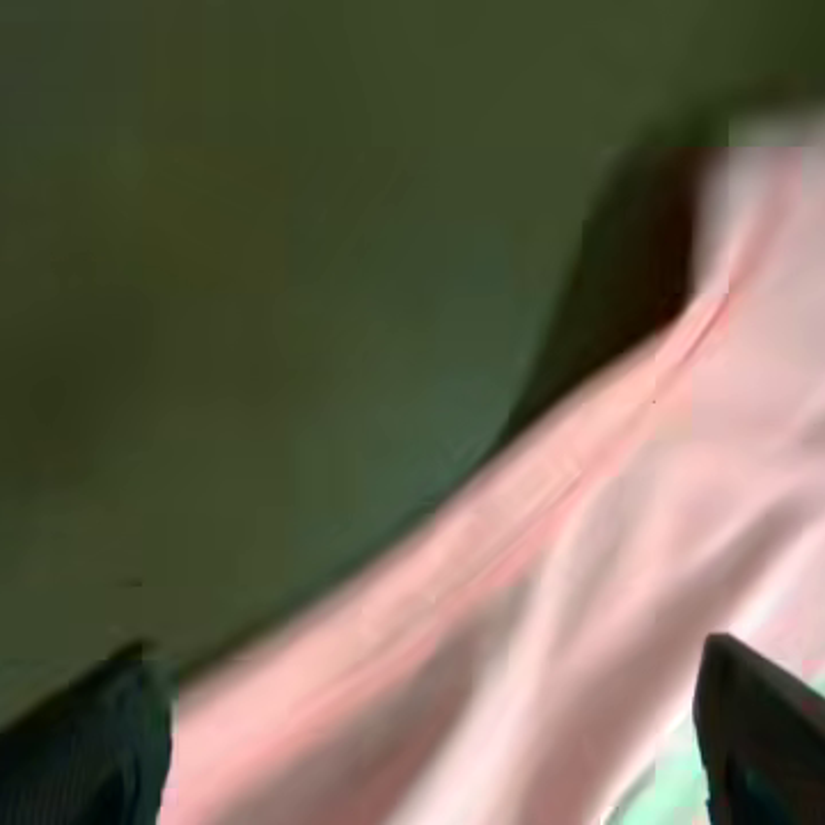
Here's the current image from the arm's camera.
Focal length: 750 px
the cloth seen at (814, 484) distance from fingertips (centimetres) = 15.2
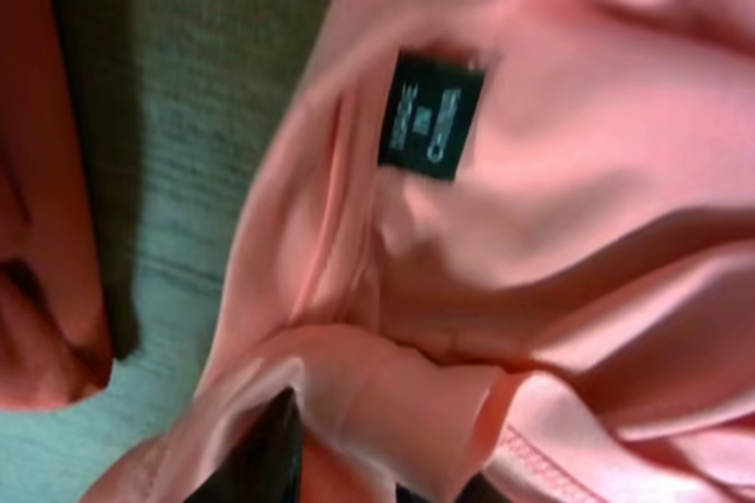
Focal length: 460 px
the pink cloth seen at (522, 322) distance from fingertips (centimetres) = 4.1
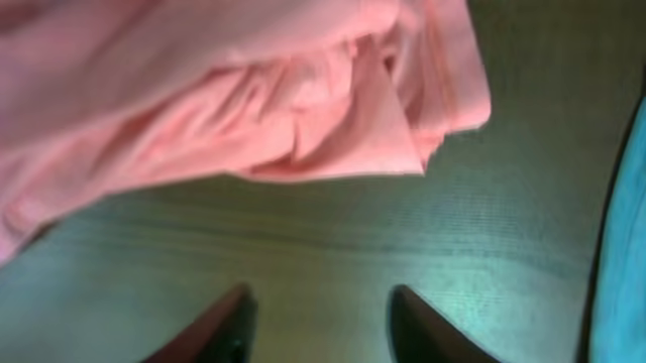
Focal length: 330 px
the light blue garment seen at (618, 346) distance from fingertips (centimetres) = 23.6
